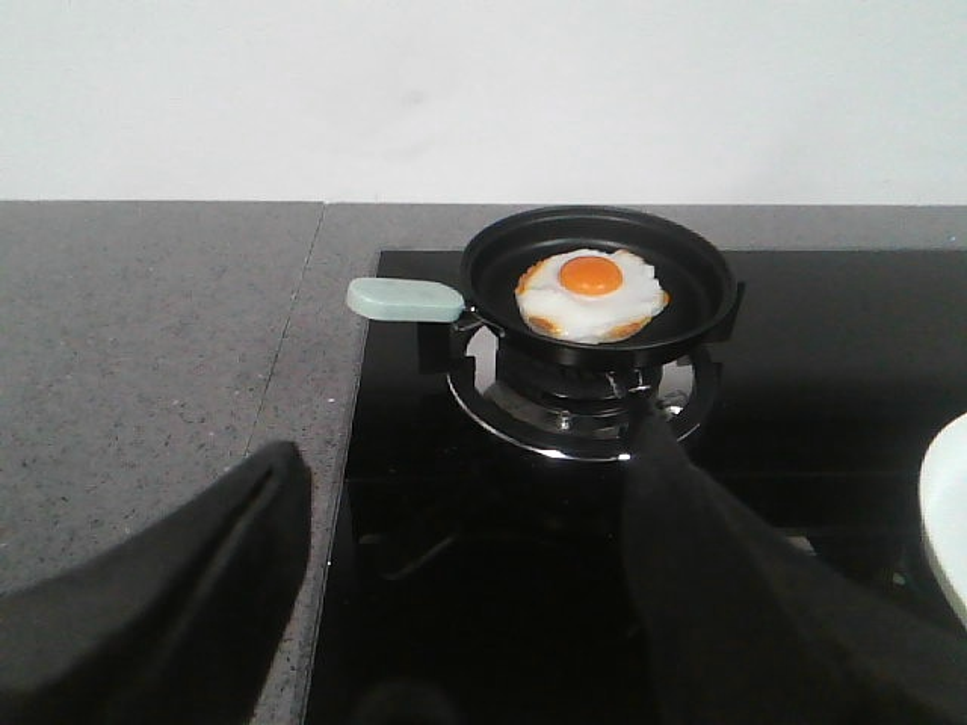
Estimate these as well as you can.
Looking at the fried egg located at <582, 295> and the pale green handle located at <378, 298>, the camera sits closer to the pale green handle.
